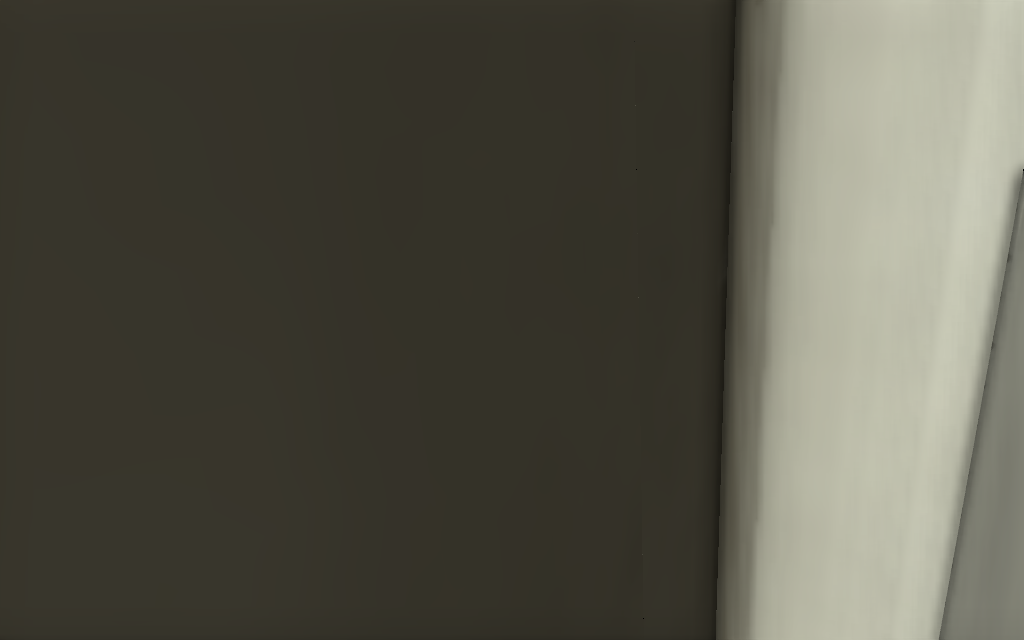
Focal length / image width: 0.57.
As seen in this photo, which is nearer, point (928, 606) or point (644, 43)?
point (644, 43)

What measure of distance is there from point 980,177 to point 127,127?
260 mm

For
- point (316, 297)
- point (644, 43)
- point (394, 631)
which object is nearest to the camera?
point (316, 297)

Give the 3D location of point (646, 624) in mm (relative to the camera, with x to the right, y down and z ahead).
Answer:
(55, 124, 241)

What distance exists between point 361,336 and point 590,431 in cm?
9.7

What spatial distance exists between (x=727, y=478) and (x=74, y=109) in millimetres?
311

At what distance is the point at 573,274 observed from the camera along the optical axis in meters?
0.159

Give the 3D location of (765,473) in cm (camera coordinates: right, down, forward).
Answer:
(12.7, 7.7, 29.6)

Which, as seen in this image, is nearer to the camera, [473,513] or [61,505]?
[61,505]

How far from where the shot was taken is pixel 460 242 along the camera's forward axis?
4.72 inches

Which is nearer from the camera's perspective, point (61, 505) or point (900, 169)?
point (61, 505)

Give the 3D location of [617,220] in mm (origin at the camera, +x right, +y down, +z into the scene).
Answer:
(32, -30, 177)

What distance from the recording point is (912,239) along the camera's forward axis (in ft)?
0.759

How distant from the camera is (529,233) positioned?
0.458 ft

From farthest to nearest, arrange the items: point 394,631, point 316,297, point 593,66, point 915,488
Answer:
point 915,488
point 593,66
point 394,631
point 316,297

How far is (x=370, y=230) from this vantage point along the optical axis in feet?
0.330

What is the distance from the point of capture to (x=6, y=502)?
0.064 meters

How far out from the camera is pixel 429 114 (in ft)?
0.357

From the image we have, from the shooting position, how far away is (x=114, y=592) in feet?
0.243

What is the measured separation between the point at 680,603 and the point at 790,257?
0.167m

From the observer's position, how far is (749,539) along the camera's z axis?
12.29 inches
